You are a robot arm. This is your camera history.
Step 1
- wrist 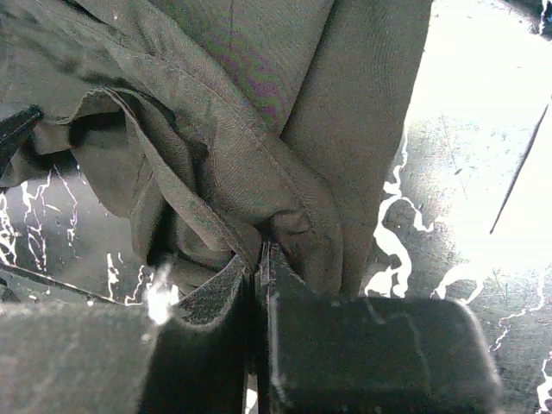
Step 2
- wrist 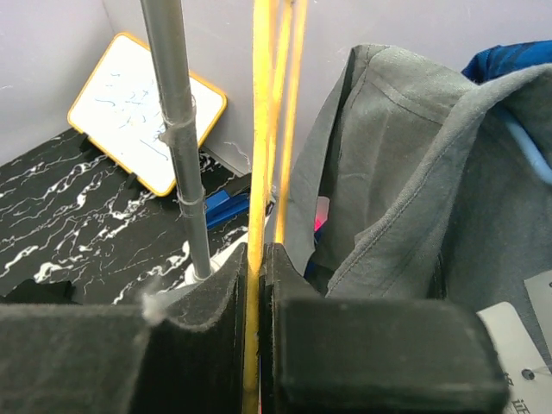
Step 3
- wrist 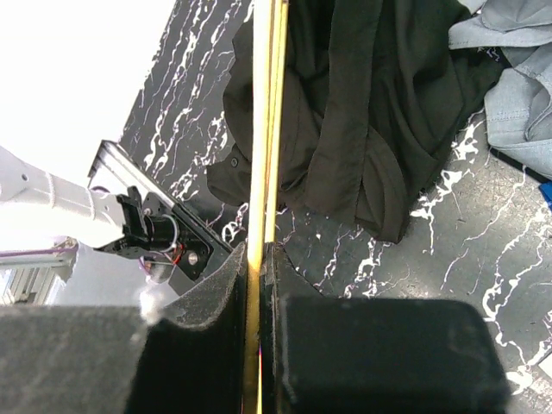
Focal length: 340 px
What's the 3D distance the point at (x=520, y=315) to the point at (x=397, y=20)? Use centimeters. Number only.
31.2
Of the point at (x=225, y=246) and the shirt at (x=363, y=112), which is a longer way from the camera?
point at (x=225, y=246)
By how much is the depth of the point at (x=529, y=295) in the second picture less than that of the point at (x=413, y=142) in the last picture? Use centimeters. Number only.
21.3
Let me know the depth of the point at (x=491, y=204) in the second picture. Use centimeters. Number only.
12.8
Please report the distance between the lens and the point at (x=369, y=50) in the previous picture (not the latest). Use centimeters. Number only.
23.7
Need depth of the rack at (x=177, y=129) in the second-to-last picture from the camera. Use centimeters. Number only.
23.1
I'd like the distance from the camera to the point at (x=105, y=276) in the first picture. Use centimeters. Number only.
28.8
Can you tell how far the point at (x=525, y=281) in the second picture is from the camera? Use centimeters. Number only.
11.5
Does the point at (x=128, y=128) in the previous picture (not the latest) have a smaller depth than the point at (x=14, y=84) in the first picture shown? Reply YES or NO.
NO
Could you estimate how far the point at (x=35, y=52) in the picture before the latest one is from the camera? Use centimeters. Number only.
60.1
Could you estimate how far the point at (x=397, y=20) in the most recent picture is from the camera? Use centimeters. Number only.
32.6
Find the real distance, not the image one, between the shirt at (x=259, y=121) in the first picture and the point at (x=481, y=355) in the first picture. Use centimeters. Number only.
14.9
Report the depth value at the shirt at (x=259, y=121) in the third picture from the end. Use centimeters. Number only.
16.7
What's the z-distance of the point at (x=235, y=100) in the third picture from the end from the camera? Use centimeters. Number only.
16.5
